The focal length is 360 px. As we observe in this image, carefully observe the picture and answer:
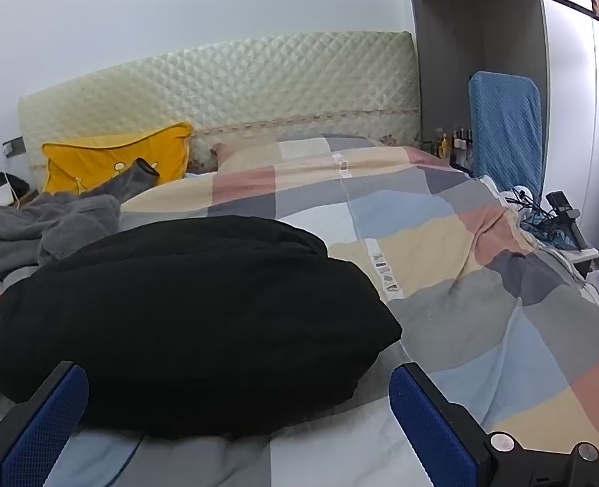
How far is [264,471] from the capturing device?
30.8 centimetres

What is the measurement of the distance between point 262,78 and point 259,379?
1.25 m

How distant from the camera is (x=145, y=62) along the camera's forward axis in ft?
3.94

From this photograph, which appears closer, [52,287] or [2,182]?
[52,287]

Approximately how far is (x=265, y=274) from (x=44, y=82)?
1550mm

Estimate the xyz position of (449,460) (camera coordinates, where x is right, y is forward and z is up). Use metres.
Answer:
(0.040, 0.073, -0.053)

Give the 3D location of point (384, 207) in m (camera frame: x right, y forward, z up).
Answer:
(0.205, 0.849, 0.086)

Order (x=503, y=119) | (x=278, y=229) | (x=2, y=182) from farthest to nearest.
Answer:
(x=2, y=182), (x=503, y=119), (x=278, y=229)

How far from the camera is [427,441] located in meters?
0.09

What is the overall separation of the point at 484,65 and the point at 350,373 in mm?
1651

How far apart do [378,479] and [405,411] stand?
262 millimetres

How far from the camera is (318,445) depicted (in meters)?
0.34

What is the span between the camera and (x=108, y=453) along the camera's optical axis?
1.011 feet

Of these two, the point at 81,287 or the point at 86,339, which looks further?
the point at 81,287

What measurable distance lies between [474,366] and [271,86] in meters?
1.23

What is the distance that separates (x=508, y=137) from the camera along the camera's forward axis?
1.09 m

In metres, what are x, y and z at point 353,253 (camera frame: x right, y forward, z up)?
(0.107, 0.705, -0.019)

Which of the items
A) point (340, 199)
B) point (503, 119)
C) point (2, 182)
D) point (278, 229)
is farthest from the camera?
point (2, 182)

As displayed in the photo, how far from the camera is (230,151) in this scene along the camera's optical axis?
1.26 m

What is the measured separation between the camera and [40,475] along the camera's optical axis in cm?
5.9

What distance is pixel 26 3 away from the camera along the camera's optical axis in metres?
1.00

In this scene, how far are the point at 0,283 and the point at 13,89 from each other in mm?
1120

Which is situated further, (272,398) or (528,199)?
(528,199)
